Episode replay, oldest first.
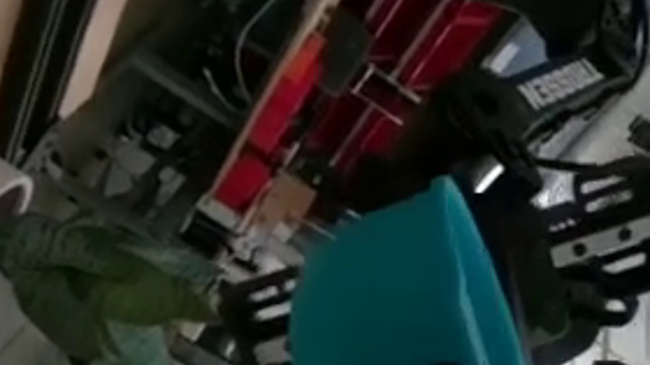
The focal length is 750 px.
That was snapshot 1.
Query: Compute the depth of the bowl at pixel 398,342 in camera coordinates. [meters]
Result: 0.12 metres
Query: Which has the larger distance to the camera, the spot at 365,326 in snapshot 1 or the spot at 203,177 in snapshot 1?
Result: the spot at 203,177 in snapshot 1
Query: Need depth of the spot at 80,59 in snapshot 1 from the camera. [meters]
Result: 0.72 metres
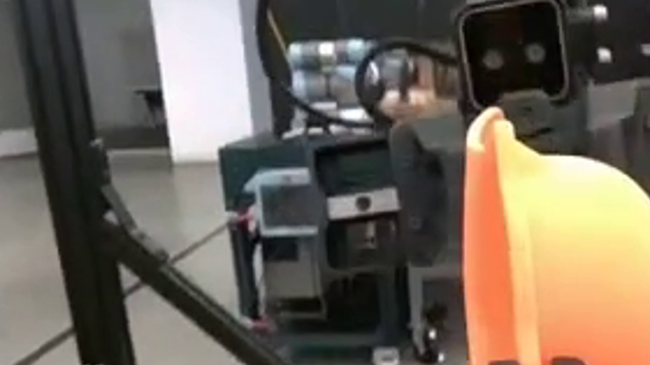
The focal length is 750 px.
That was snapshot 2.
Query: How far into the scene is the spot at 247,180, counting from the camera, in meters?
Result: 2.81 metres
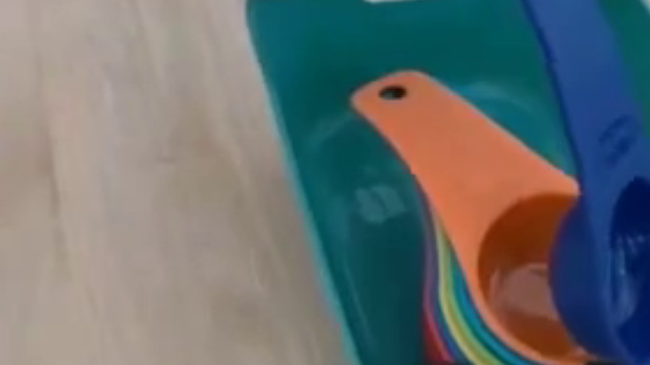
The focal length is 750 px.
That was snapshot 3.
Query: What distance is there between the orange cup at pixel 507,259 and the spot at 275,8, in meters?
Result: 0.13 metres
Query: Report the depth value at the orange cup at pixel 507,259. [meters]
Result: 0.22 metres
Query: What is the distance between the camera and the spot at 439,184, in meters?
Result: 0.23 metres
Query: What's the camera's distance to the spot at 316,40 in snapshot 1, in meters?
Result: 3.46 metres
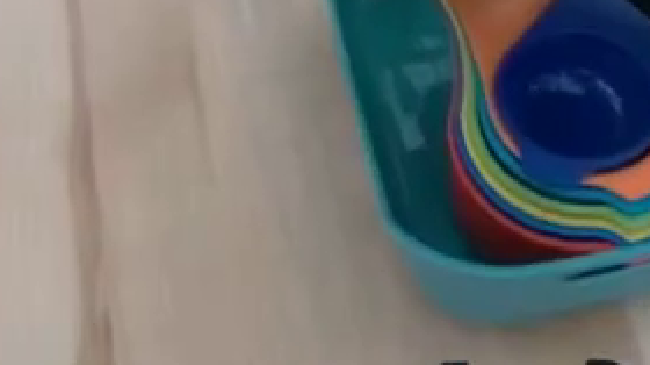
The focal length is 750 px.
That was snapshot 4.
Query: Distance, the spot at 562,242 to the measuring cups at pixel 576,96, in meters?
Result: 0.05 metres
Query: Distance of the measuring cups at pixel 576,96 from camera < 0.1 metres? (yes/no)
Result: no
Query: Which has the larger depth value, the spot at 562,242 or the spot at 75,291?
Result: the spot at 75,291
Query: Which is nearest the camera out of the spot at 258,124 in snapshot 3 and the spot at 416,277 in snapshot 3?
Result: the spot at 416,277 in snapshot 3
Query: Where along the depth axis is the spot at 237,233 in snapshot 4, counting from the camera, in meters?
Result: 0.30 metres
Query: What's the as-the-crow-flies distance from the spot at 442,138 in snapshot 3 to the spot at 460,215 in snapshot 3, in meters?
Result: 0.03 metres
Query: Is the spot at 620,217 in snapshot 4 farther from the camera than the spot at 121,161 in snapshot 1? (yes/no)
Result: no
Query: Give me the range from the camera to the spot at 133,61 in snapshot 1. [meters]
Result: 3.87 metres
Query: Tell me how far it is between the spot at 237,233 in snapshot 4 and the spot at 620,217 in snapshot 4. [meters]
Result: 0.15 metres
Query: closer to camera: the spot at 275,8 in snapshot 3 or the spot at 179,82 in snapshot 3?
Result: the spot at 275,8 in snapshot 3
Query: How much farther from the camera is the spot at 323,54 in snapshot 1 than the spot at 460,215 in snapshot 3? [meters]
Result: 3.52 metres
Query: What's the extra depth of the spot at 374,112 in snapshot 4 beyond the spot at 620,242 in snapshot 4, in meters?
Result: 0.10 metres
